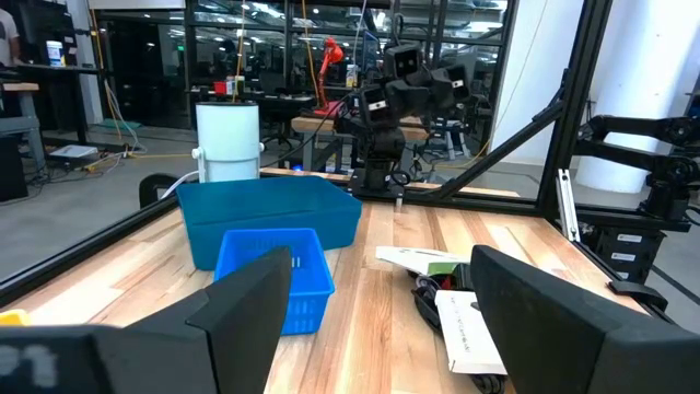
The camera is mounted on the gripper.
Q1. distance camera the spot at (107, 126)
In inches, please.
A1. I'd say 181.5 inches.

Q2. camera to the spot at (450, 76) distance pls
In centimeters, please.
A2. 59.4 centimeters from the camera.

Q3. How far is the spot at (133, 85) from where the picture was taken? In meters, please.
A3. I'd estimate 4.457 meters.

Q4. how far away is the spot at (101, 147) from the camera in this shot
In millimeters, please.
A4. 3779 millimeters or so.

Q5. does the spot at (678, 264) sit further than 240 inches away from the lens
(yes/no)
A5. no

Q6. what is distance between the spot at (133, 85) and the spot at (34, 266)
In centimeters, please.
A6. They're about 494.2 centimeters apart.

